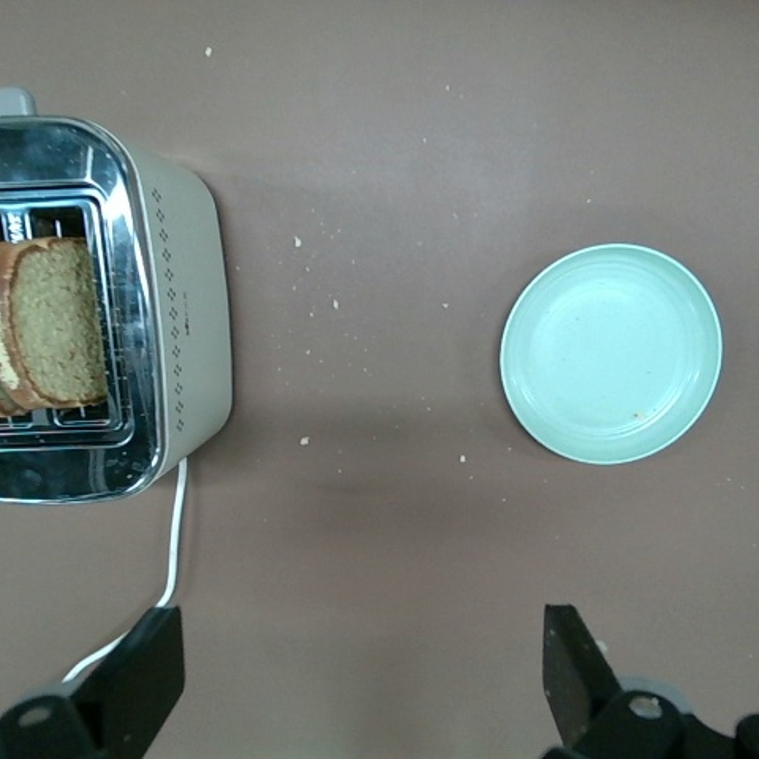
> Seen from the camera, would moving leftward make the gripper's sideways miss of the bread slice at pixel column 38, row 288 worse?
no
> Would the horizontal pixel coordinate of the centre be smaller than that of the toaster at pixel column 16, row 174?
no
